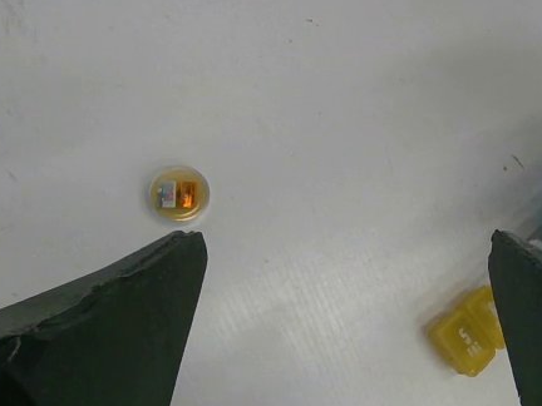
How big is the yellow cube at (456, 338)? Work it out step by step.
Actual span ≈ 4.3 cm
Edges: (441, 320), (483, 368)
Apparent span = √((483 − 441)² + (368 − 320)²) = 64 px
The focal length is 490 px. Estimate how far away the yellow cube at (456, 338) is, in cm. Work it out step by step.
Depth = focal length × actual span ÷ apparent span = 490 × 4.3 ÷ 64 = 32.9 cm
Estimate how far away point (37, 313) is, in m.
0.082
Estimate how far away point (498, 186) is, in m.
0.416
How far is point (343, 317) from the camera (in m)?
0.345
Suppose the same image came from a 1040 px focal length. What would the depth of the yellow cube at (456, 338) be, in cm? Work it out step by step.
Depth = focal length × actual span ÷ apparent span = 1040 × 4.3 ÷ 64 = 69.9 cm
